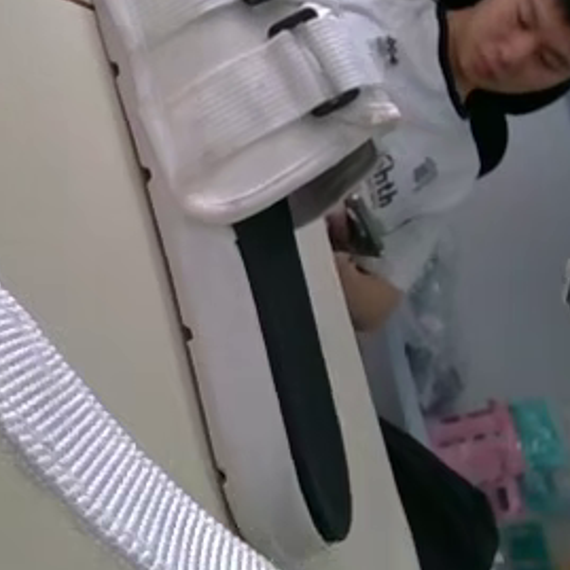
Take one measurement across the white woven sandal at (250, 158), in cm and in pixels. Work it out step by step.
Physical size ≈ 8.4 cm
Edge pixels: (147, 186), (396, 119)
Apparent size = √((396 − 147)² + (186 − 119)²) = 258 px
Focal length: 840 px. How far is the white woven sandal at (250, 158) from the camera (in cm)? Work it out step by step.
Depth = focal length × physical size / apparent size = 840 × 8.4 / 258 = 27.3 cm
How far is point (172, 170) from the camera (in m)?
0.27
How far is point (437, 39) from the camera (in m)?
1.13
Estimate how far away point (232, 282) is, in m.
0.27
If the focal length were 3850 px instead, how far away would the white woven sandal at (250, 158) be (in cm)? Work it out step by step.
Depth = focal length × physical size / apparent size = 3850 × 8.4 / 258 = 125.3 cm
